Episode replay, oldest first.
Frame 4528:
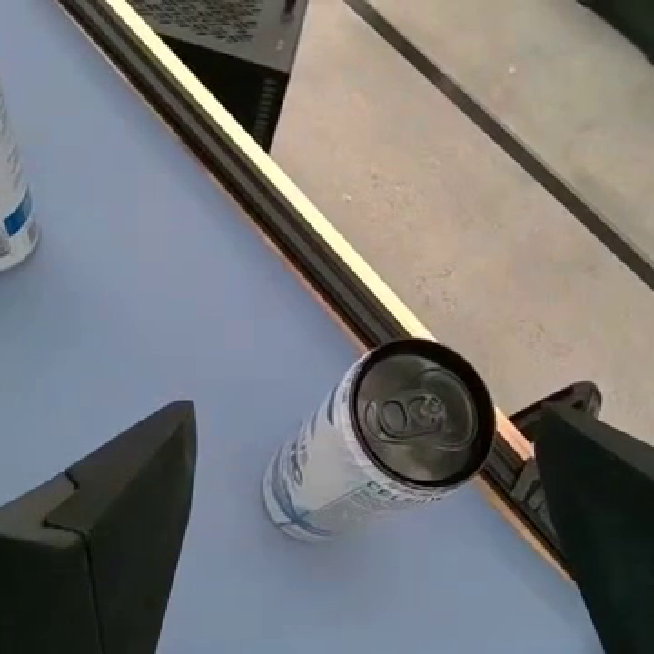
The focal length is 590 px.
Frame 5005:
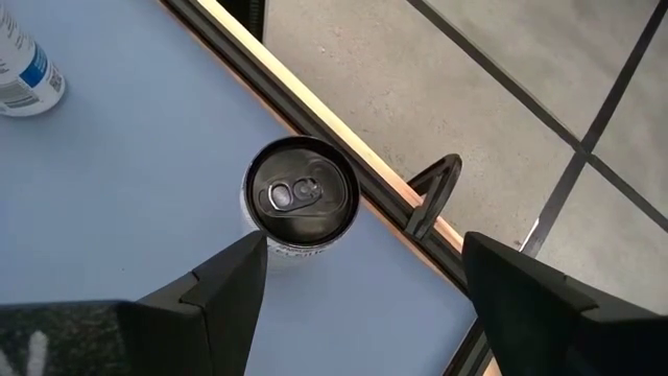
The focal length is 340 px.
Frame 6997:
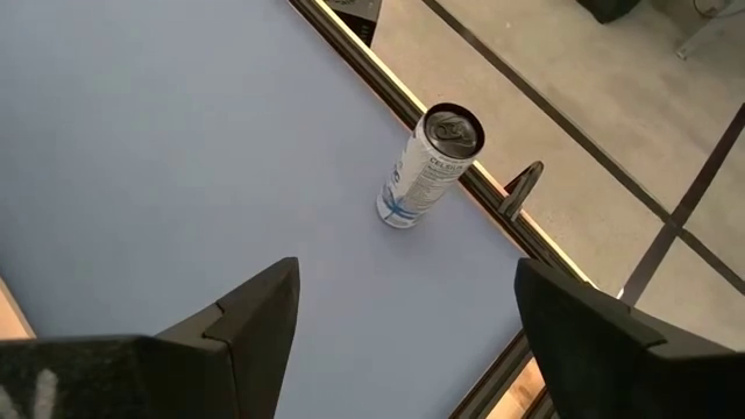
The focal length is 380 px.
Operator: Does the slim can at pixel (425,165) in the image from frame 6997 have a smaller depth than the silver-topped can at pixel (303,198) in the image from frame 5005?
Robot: No.
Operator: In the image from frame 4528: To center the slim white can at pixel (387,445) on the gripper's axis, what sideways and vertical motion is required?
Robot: Right by 0.011 m and down by 0.049 m.
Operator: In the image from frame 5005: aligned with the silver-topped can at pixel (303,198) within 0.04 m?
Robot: Yes.
